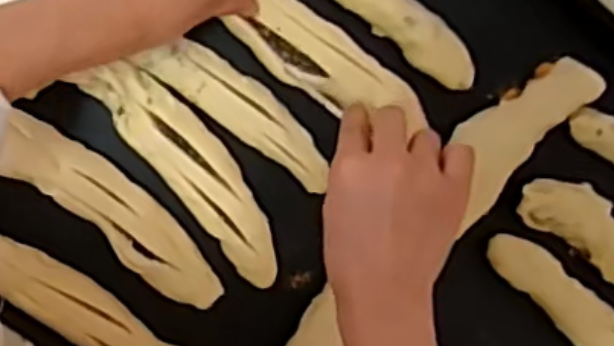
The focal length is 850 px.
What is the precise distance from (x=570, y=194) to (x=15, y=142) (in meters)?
0.378

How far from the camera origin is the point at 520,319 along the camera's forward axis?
2.109ft

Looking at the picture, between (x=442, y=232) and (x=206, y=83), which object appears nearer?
(x=442, y=232)

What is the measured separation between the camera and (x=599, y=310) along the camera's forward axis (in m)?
0.642

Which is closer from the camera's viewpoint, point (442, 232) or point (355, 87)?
point (442, 232)

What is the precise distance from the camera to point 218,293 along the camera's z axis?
1.877 feet

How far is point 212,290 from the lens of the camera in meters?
0.569

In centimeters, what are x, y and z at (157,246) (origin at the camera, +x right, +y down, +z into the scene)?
(-9.9, 4.8, 55.5)

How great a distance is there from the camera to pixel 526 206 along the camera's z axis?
2.064 feet

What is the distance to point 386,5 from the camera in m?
0.589

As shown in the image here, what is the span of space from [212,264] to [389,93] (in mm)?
164

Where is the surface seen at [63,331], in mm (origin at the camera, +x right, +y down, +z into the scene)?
(-161, 105, 545)

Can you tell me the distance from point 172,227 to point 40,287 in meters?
0.096

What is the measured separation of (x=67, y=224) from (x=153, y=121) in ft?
0.307

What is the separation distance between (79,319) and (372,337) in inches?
8.32

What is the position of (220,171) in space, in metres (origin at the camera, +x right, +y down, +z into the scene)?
(-0.058, -0.001, 0.566)

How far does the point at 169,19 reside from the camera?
18.70 inches

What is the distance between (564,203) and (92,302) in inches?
13.10

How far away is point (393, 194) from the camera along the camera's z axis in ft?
1.524

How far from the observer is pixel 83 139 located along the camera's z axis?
1.809 feet

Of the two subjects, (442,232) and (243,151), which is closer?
(442,232)
